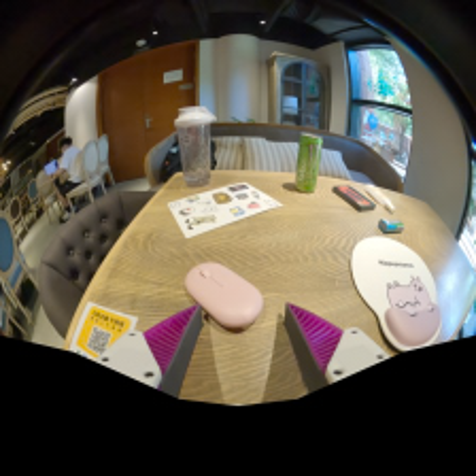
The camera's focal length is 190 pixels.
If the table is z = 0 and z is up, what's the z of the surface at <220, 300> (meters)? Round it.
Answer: 0.02
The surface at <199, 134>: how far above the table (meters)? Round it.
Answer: 0.14
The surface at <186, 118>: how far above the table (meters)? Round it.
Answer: 0.19
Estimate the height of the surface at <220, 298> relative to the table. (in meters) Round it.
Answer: 0.02
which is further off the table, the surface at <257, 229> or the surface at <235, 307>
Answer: surface at <235, 307>
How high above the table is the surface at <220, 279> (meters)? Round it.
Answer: 0.02
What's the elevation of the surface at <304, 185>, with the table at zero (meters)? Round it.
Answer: 0.02
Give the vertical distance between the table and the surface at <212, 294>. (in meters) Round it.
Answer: 0.02
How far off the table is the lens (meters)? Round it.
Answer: 0.19
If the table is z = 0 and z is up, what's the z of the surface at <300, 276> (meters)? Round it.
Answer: 0.00
